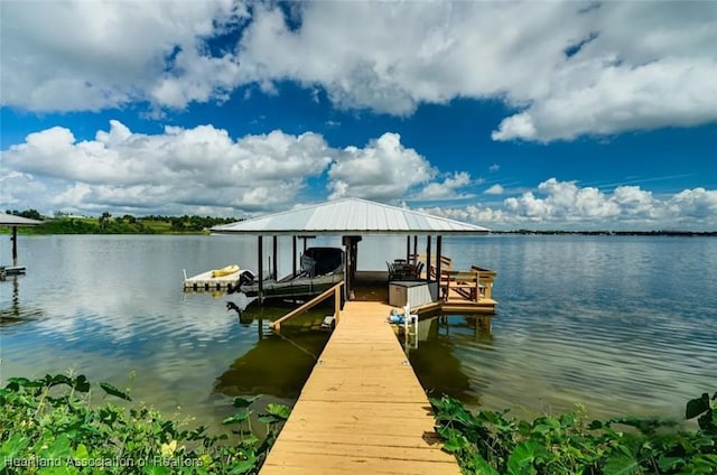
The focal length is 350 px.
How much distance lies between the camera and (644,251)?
57.2 meters

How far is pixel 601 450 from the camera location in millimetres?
3266

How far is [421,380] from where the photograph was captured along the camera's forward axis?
7723 millimetres

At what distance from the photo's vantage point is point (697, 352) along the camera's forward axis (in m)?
9.67

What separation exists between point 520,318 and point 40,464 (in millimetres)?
13804

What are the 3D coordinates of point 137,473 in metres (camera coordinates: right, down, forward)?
(-1.98, 2.11, 3.10)

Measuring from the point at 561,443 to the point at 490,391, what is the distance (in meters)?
4.19

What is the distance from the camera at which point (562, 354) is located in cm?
945

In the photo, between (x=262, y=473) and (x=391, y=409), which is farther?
(x=391, y=409)

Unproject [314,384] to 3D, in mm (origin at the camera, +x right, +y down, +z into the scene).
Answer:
(-655, 2180, 5117)

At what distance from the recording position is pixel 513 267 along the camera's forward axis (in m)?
30.8

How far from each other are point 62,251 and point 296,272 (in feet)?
134

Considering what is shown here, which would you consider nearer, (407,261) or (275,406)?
(275,406)

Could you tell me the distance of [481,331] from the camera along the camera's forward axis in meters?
11.5

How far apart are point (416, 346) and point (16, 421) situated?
7834 mm

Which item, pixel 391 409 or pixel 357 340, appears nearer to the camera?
pixel 391 409

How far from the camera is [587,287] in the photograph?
20391 mm

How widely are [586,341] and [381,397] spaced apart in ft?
29.7

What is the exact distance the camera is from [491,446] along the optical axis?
3648mm

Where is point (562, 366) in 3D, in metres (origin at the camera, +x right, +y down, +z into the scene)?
(5.07, 3.21, 8.58)

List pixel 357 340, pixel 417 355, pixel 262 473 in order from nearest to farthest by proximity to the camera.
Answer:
pixel 262 473, pixel 357 340, pixel 417 355

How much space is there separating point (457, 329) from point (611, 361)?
4208 mm

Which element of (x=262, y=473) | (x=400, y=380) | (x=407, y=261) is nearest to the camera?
(x=262, y=473)
